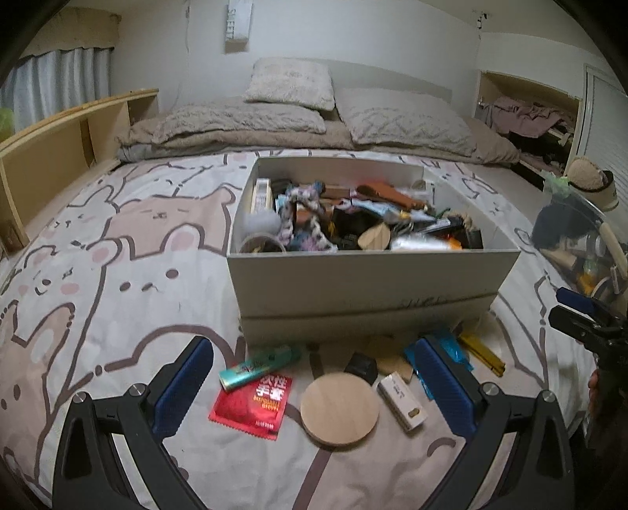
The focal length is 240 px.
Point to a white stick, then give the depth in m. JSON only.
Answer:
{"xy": [402, 397], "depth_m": 0.175}

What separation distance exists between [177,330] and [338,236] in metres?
0.21

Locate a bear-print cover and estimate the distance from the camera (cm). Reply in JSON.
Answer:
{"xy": [117, 255], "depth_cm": 32.1}

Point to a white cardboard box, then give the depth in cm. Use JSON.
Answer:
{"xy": [369, 274], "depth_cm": 18.6}

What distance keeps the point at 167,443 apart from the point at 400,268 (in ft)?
0.83

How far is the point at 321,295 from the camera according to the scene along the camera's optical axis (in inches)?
7.76

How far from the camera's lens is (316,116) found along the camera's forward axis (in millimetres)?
839

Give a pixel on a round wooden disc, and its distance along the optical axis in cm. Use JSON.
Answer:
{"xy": [339, 408], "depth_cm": 17.3}

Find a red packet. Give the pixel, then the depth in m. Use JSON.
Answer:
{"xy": [253, 404], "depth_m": 0.184}

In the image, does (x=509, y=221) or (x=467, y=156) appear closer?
(x=509, y=221)

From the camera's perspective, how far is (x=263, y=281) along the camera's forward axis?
18.0cm

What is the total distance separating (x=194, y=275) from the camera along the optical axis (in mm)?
308

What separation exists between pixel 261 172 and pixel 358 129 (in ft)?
2.14

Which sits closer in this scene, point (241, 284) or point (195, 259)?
point (241, 284)

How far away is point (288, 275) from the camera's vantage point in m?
0.18

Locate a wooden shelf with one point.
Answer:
(59, 144)

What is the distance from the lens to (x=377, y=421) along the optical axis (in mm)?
174

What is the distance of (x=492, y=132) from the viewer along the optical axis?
92.8cm

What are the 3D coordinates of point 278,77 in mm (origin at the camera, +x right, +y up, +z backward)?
(-139, 813, -775)

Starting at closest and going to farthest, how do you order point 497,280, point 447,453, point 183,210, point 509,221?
point 447,453 → point 497,280 → point 183,210 → point 509,221

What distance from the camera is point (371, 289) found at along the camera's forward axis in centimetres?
19.9

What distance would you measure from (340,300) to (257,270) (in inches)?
2.98

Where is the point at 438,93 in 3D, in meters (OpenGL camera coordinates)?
(0.775, 1.071, -1.030)
